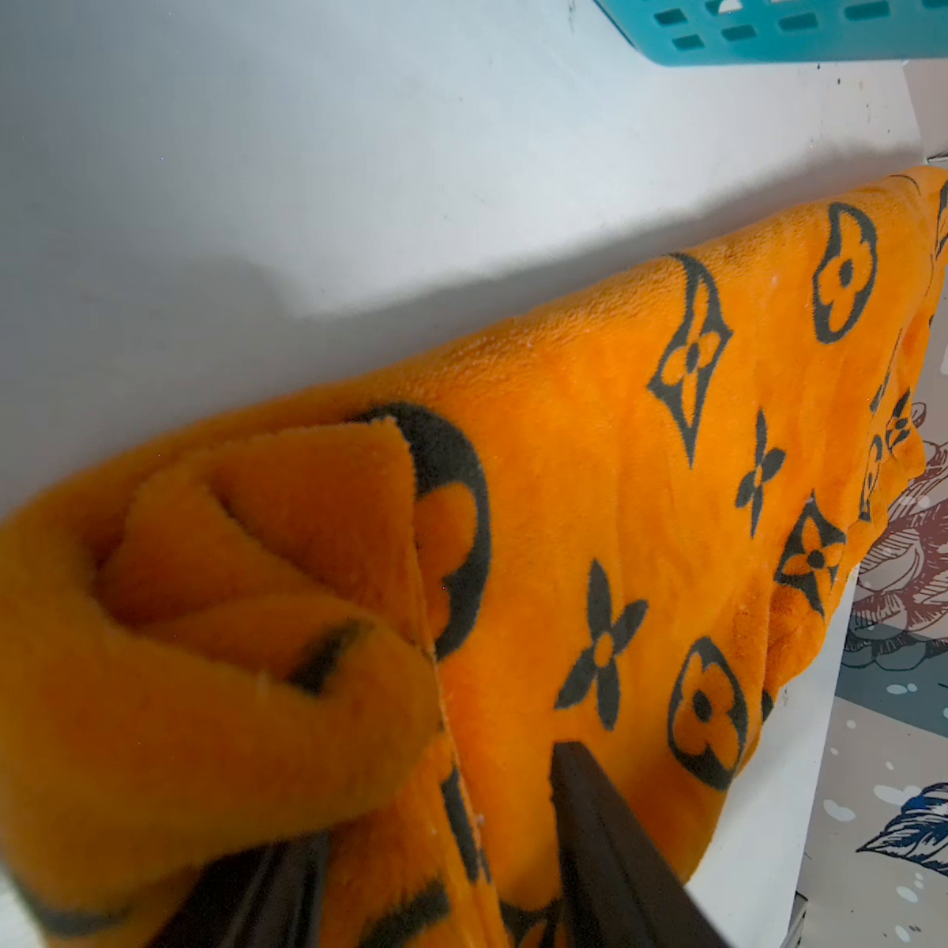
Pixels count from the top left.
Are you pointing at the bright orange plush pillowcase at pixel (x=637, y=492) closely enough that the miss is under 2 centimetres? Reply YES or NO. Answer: NO
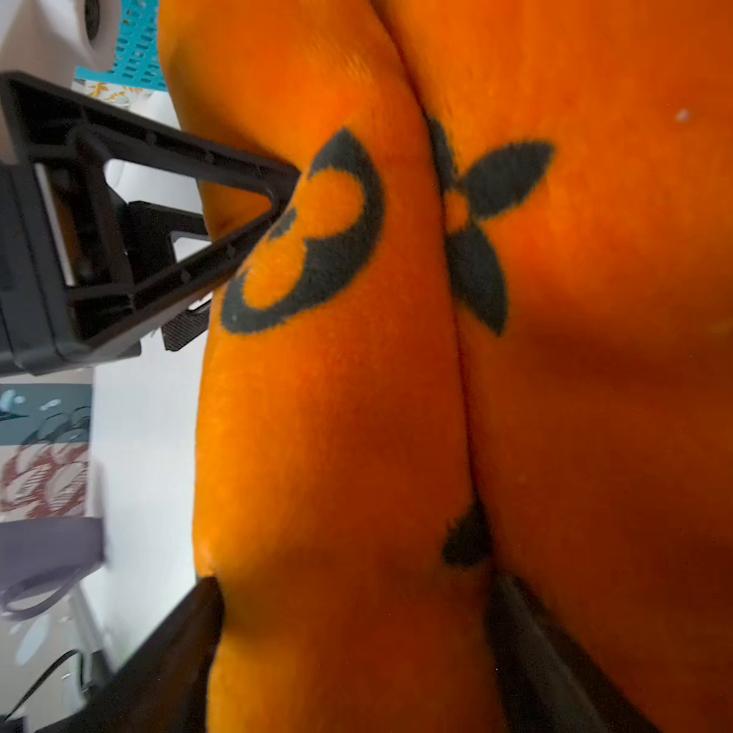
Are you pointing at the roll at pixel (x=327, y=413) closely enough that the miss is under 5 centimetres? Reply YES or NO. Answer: YES
